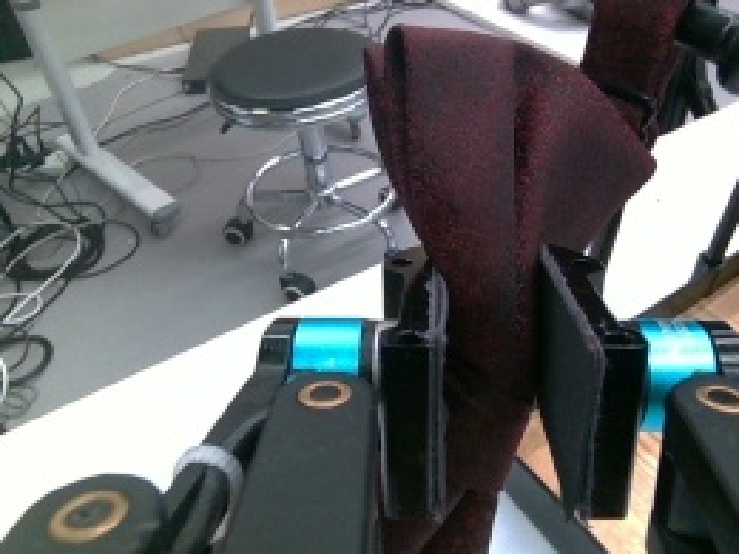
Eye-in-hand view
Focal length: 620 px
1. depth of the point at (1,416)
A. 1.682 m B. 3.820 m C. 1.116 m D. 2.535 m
C
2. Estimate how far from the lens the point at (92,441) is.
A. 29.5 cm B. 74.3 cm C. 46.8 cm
A
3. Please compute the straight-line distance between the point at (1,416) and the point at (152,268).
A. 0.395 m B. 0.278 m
A
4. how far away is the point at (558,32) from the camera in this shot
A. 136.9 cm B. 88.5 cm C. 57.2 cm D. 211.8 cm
D
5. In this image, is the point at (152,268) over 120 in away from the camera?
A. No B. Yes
A
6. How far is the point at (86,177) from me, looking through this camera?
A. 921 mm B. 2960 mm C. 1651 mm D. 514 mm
C
